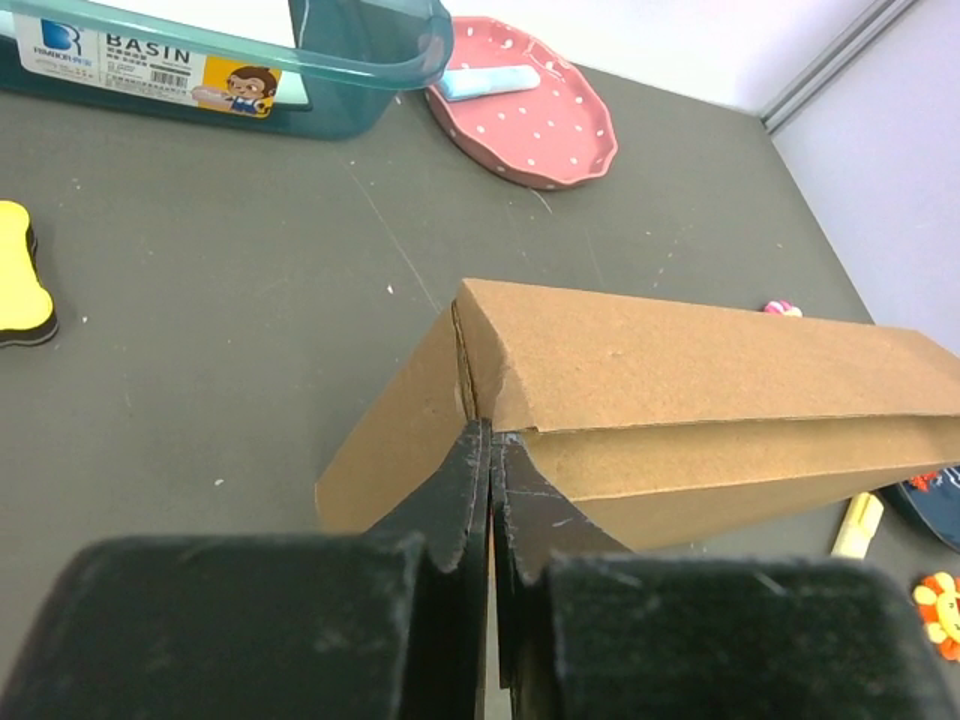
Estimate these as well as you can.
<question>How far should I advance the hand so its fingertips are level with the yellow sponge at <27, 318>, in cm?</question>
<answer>10.0</answer>
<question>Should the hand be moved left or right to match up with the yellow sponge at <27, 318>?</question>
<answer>left</answer>
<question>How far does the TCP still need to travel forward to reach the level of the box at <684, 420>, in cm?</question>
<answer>0.7</answer>
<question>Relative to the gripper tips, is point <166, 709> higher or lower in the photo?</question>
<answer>lower</answer>
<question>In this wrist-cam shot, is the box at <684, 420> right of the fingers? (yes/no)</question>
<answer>yes</answer>
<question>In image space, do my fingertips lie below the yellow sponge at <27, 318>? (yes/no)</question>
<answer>yes</answer>
